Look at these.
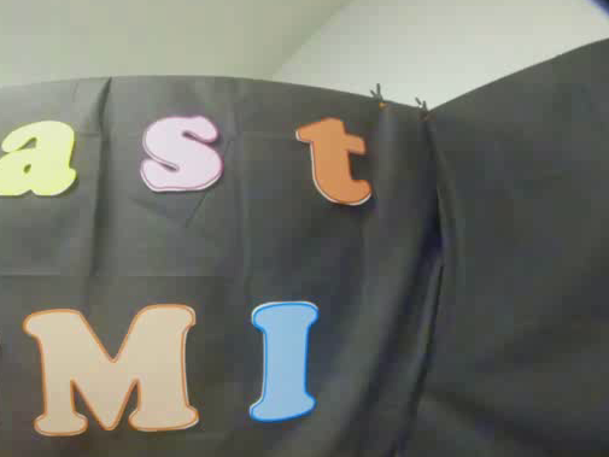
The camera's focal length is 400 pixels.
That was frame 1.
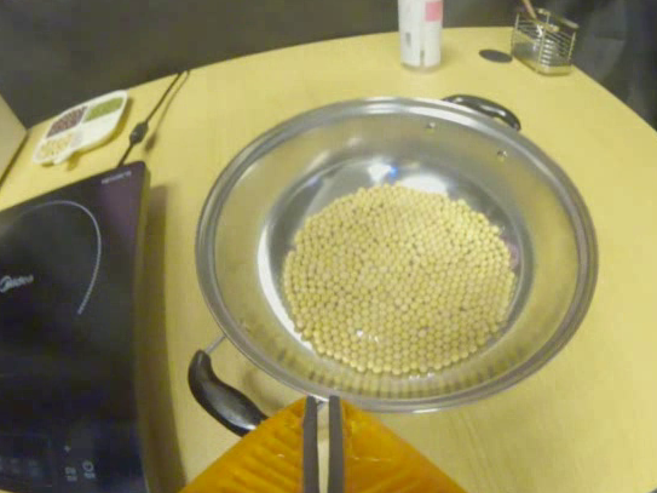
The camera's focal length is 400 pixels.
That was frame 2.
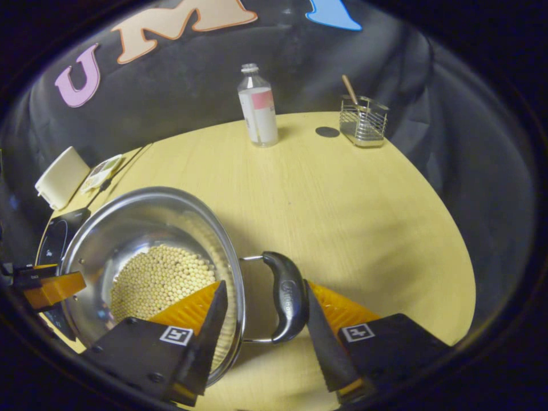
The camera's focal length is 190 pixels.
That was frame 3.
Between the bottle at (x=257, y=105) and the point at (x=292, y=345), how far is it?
39.0 cm

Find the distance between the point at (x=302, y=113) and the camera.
46.1 cm

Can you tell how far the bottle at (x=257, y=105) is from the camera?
27.8 cm

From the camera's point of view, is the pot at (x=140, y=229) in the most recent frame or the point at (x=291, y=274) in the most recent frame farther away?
the pot at (x=140, y=229) in the most recent frame

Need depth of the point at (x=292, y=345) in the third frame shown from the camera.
13.3 cm

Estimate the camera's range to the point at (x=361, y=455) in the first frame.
88.0 cm

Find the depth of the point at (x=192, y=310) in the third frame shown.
8.7 cm

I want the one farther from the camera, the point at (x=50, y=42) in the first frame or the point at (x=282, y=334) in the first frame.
the point at (x=50, y=42) in the first frame

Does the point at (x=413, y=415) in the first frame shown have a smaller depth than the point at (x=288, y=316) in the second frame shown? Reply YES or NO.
NO

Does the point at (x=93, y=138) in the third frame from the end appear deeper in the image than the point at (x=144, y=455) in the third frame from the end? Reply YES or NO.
YES

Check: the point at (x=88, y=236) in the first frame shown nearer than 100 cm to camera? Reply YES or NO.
YES

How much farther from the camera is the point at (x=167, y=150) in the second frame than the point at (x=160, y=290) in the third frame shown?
27.8 cm

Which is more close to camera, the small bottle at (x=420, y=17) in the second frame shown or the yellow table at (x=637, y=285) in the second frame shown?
the yellow table

